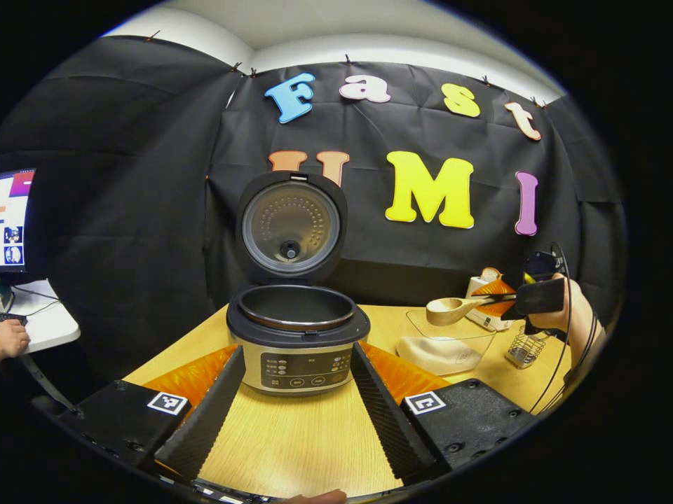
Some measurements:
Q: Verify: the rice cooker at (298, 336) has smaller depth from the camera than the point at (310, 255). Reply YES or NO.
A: YES
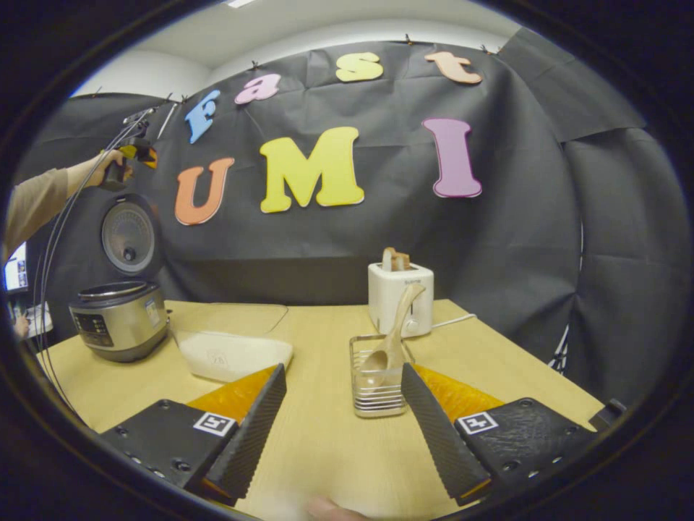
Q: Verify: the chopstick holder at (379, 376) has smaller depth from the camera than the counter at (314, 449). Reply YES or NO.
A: NO
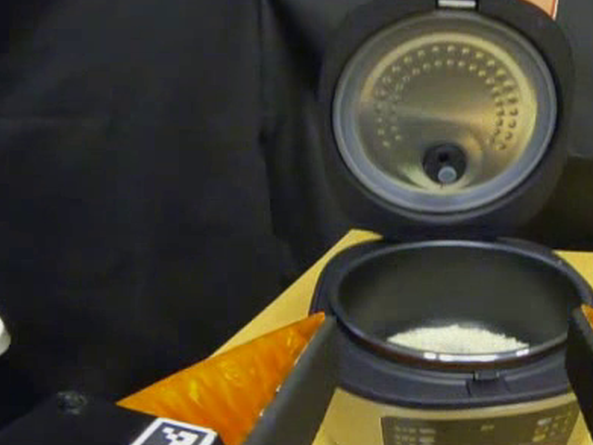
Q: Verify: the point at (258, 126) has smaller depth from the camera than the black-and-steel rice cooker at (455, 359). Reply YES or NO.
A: NO
